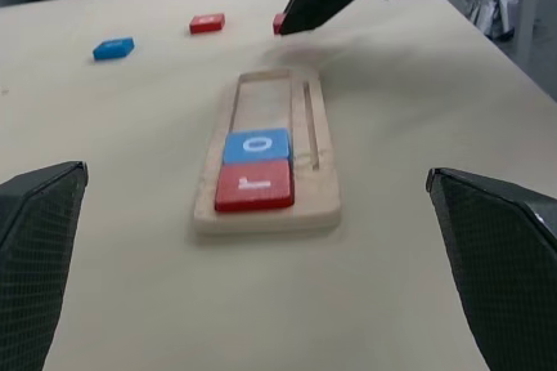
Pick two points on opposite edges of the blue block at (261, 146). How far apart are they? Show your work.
Real size ~ 3.0 cm
Opposite edges: (224, 149), (290, 144)
Size in the image = sqrt((290 - 224)**2 + (149 - 144)**2) = 66 px
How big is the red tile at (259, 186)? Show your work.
Real size ~ 3.0 cm
Opposite edges: (217, 190), (293, 183)
Size in the image = sqrt((293 - 217)**2 + (190 - 183)**2) = 76 px
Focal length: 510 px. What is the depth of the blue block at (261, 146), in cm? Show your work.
Depth = focal length * real size / size in the image = 510 * 3.0 / 66 = 23.2 cm
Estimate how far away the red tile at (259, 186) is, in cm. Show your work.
Depth = focal length * real size / size in the image = 510 * 3.0 / 76 = 20.1 cm
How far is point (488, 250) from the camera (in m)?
0.080
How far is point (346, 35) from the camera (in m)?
0.375
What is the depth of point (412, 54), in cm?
31.9
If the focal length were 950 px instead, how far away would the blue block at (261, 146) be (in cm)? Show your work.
Depth = focal length * real size / size in the image = 950 * 3.0 / 66 = 43.2 cm
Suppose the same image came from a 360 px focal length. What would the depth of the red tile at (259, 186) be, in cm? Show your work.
Depth = focal length * real size / size in the image = 360 * 3.0 / 76 = 14.2 cm
